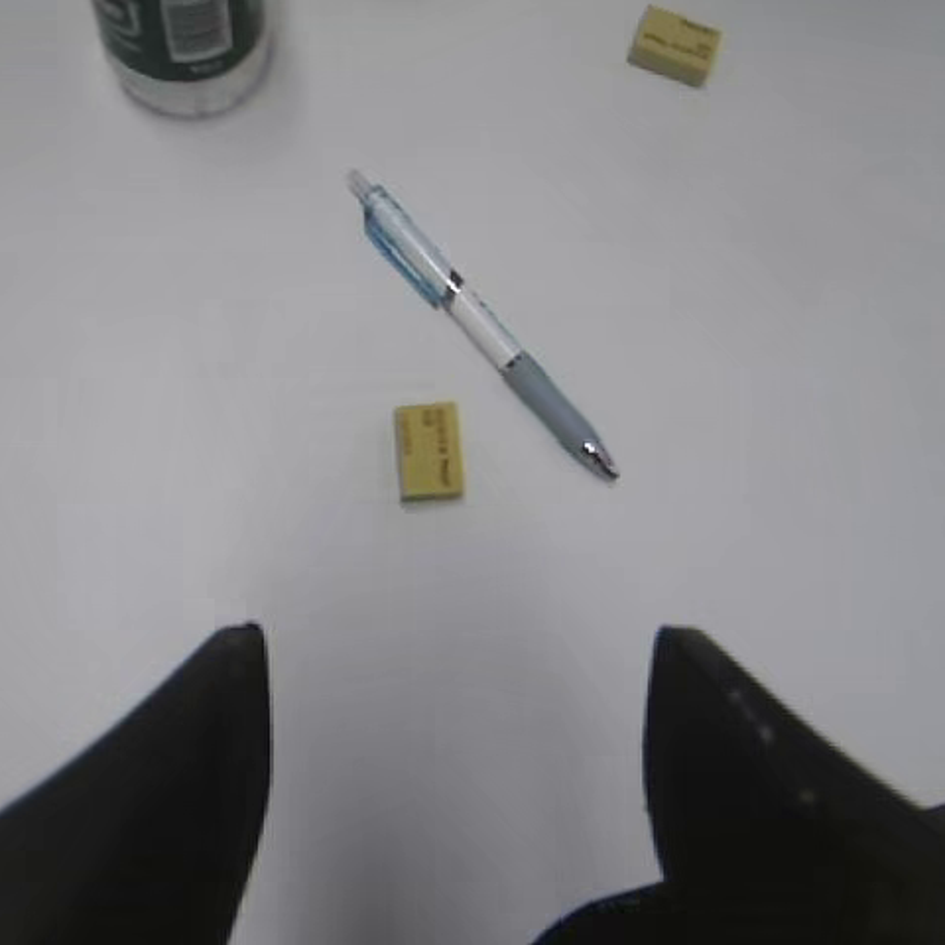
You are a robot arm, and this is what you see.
How far would my fingertips travel in a straight line to get to the blue-and-white pen located at (x=479, y=325)? Answer in inches.
9.3 in.
How far would my fingertips travel in a straight line to get to the bottle located at (x=182, y=44)? Answer in inches.
10.7 in.
